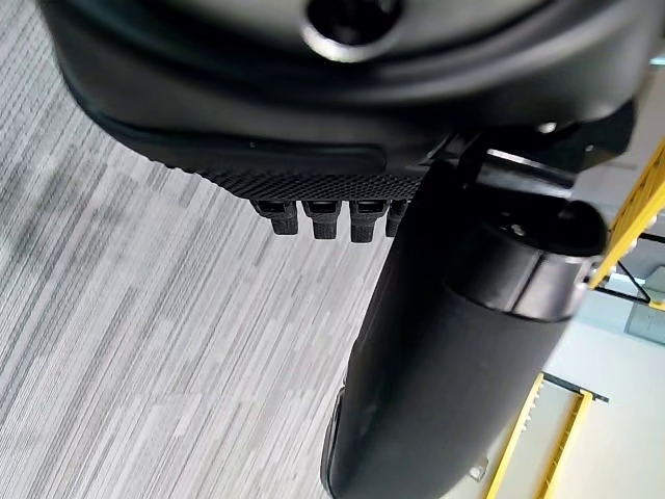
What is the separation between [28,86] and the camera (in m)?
0.440

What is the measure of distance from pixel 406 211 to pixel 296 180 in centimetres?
3.8

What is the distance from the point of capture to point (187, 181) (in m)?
0.678

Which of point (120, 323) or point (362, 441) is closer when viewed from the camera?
point (362, 441)

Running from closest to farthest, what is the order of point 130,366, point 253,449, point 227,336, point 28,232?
1. point 28,232
2. point 130,366
3. point 227,336
4. point 253,449

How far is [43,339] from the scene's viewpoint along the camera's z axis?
0.560 metres

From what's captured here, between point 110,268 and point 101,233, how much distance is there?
0.073m

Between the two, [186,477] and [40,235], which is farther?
[186,477]

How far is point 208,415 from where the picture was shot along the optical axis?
965 mm

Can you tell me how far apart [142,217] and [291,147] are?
701 mm

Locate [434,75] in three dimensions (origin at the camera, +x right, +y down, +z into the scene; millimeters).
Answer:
(12, -27, 46)

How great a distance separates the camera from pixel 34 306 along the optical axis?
1.752ft

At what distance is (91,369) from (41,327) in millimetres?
141

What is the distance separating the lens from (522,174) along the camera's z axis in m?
0.056

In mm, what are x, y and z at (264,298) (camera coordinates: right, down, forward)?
(-272, 113, 1003)

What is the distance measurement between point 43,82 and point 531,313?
0.682m

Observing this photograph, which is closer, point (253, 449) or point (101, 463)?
point (101, 463)

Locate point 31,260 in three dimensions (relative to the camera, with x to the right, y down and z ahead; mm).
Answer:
(-522, -6, 511)

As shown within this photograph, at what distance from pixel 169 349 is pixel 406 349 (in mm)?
874

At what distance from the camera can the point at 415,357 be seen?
64 mm

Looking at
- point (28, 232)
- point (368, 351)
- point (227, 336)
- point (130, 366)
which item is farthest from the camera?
point (227, 336)

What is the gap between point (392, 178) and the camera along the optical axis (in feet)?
0.271

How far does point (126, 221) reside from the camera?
60.8 centimetres
